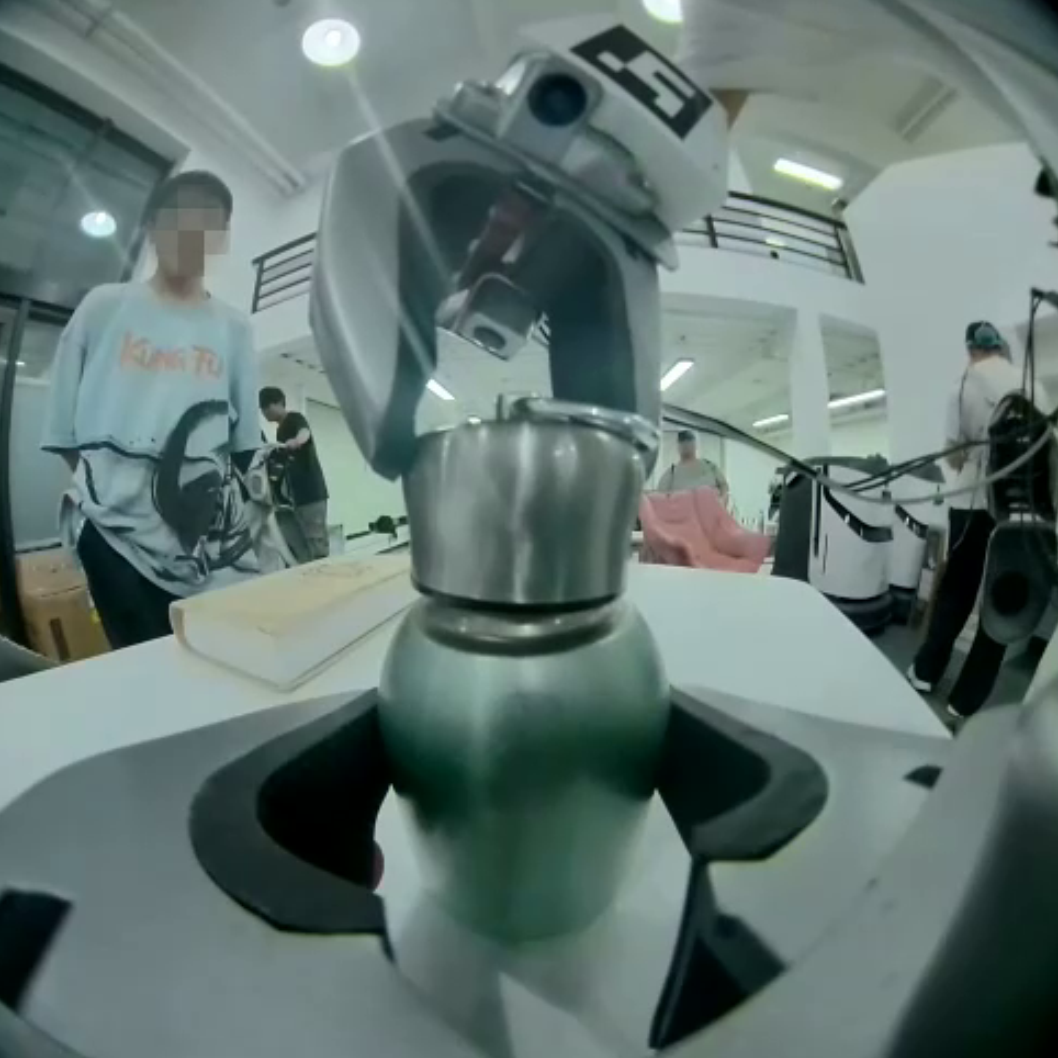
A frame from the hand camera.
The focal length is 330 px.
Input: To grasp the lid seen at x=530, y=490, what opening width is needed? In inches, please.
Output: Roughly 2.1 inches.
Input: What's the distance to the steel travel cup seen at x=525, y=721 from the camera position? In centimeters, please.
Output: It's 6.4 centimeters away.
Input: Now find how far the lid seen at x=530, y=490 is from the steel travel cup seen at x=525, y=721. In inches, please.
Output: My estimate is 1.9 inches.
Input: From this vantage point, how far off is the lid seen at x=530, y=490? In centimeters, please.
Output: Depth: 6.3 centimeters.
